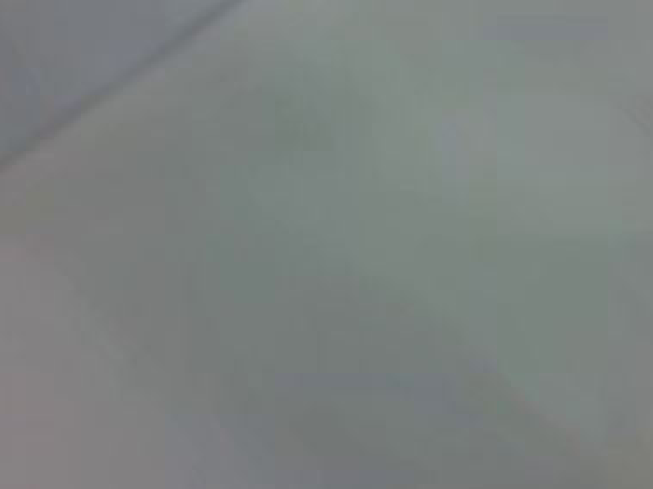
Operator: Depth to pixel (527, 155), please. Give it in centimetres. Tell me briefly.
Robot: 42.5cm, roughly.
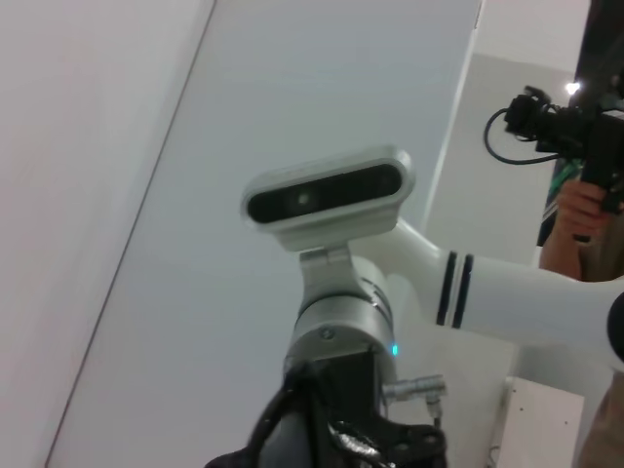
Operator: Depth to pixel (438, 216), please. Give it in centimetres. Tell me briefly.
Robot: 183.8cm, roughly.
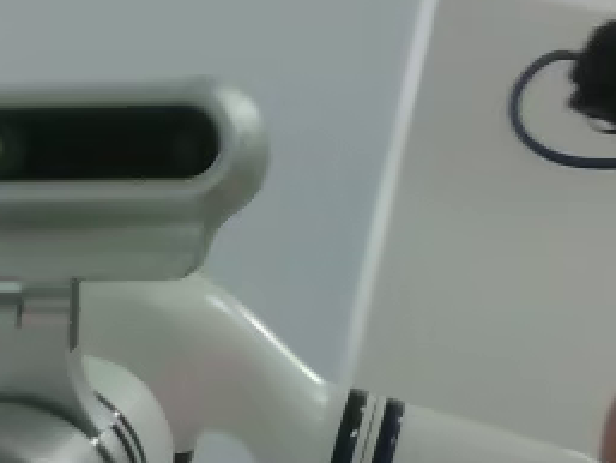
Operator: Depth to pixel (559, 433), please. Give it in centimetres. Tell me briefly.
Robot: 190.5cm, roughly.
